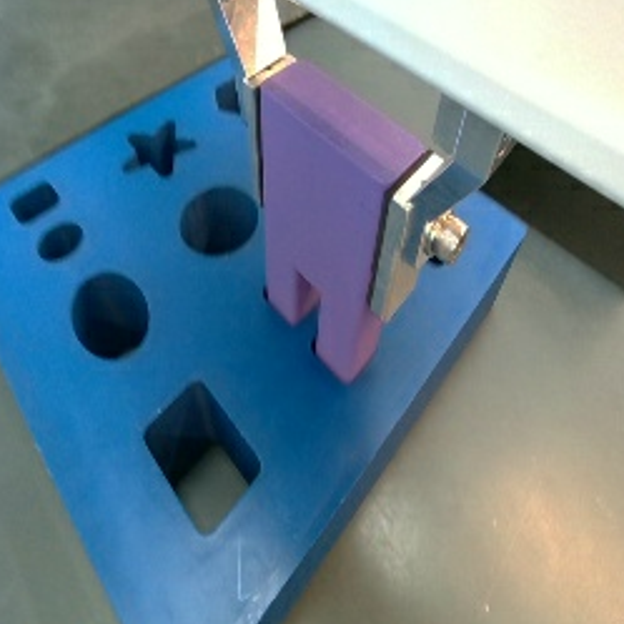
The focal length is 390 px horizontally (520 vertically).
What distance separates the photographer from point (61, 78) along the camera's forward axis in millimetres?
307

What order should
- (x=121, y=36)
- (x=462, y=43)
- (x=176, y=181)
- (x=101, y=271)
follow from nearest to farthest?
(x=462, y=43)
(x=101, y=271)
(x=176, y=181)
(x=121, y=36)

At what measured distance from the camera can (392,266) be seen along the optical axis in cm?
12.4

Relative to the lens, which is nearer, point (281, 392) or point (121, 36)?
point (281, 392)

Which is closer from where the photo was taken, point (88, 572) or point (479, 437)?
point (88, 572)

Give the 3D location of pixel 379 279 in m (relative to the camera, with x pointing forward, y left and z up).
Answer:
(0.131, -0.022, 0.008)

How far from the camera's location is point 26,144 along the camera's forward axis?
0.298 m

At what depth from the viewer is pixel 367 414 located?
16.4cm

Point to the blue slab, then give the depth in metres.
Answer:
(139, 467), 0.149 metres

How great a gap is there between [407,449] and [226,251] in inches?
5.83

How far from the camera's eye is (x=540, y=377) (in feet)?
0.755

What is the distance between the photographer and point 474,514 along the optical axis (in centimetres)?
19.2

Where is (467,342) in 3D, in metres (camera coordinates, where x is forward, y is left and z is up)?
(0.234, -0.092, -0.013)

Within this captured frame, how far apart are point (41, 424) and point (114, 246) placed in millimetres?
78

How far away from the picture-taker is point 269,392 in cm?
16.7

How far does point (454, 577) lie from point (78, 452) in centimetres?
16.6

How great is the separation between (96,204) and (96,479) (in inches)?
4.97

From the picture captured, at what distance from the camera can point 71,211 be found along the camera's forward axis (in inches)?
8.50
